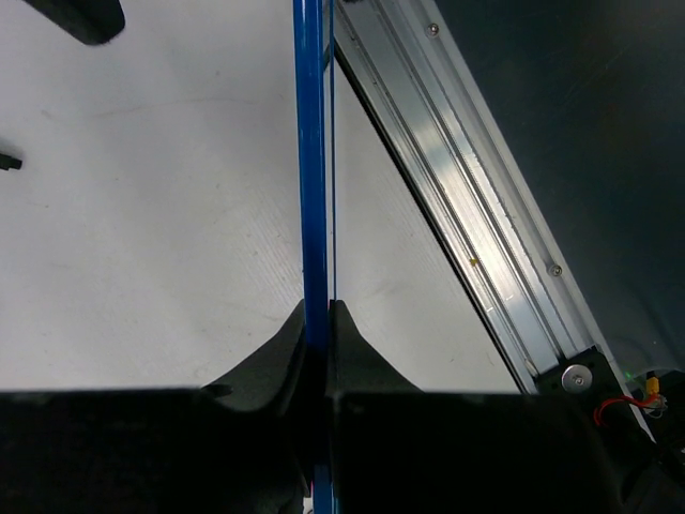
The surface at column 444, row 257 — depth? A rough figure will do. Tell me briefly.
About 387 mm.
distance camera the surface at column 404, row 303
A rough figure will do. Tell me briefly.
Looks like 393 mm.
Estimate depth: the surface at column 619, row 263. A rough figure will do. Answer in a sentence.
It's roughly 390 mm from the lens.
Work out how far the surface at column 147, row 317 is from the camera's viewpoint. A rough figure will do. Answer in a sentence.
I'd say 393 mm.
Depth reading at the surface at column 407, row 231? A rough figure will do. Answer in a sentence.
I'd say 383 mm.
